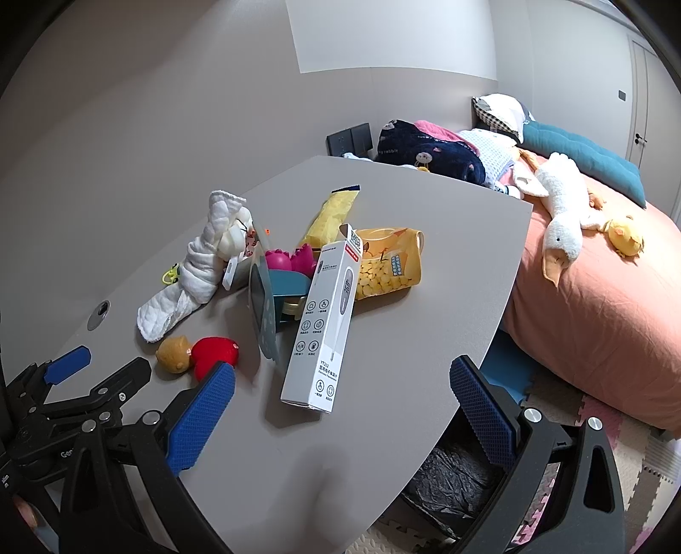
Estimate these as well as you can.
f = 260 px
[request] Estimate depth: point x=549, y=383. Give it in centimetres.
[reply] 74.8 cm
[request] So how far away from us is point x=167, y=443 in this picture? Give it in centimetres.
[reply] 5.5 cm
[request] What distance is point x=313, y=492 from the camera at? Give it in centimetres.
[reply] 13.3 cm
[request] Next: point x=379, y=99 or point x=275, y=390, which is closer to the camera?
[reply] point x=275, y=390
